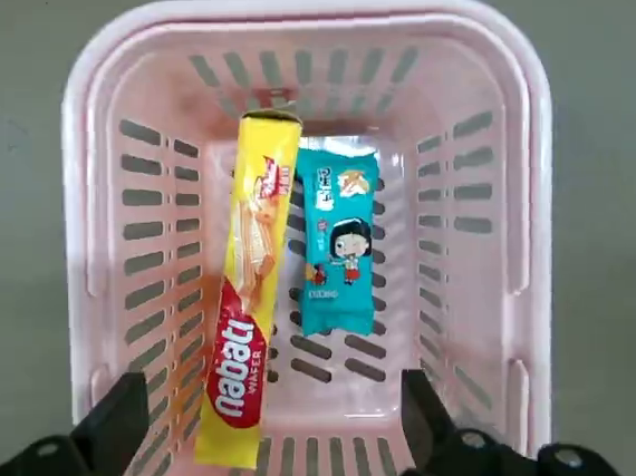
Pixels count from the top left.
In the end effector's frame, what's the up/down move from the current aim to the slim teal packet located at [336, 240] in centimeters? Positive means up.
2.7
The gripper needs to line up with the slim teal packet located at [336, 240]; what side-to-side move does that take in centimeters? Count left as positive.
-3.1
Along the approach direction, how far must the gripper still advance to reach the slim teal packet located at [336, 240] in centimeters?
13.9
